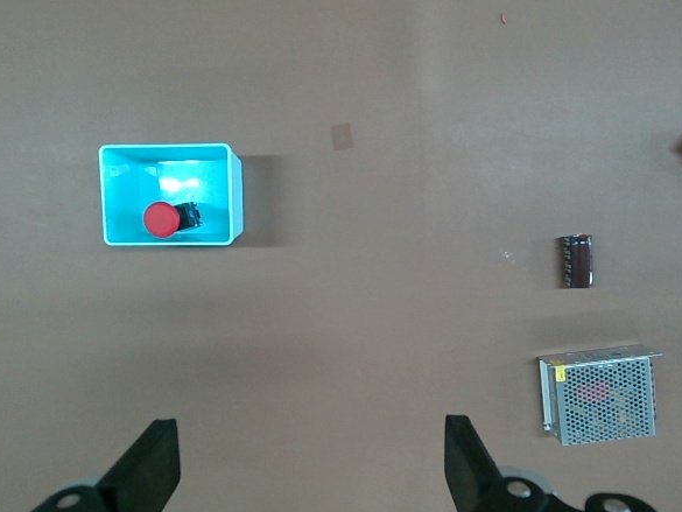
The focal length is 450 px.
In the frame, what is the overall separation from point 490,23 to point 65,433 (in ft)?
2.431

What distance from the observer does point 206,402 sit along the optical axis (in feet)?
1.906

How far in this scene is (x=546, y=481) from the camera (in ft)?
1.880

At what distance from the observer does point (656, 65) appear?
52.2cm

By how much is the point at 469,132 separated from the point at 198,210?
0.341m

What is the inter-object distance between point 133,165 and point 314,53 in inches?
9.92

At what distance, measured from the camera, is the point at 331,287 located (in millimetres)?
561

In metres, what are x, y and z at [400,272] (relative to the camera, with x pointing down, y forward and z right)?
(0.020, 0.556, 0.073)

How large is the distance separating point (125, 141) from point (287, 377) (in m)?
0.355

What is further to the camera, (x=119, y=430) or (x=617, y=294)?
(x=119, y=430)

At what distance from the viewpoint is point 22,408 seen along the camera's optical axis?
59.1cm

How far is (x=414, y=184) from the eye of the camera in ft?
1.788

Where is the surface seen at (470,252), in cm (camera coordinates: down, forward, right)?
(-0.4, 55.0, 15.8)

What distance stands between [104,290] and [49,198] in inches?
5.24

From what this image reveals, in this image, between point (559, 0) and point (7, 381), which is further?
point (7, 381)

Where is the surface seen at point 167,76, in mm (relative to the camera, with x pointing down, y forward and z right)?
(-217, 544, -210)

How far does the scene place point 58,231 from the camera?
0.567m

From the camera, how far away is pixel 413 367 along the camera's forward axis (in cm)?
56.6

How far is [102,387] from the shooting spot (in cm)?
58.5

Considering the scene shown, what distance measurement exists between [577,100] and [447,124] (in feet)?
0.511
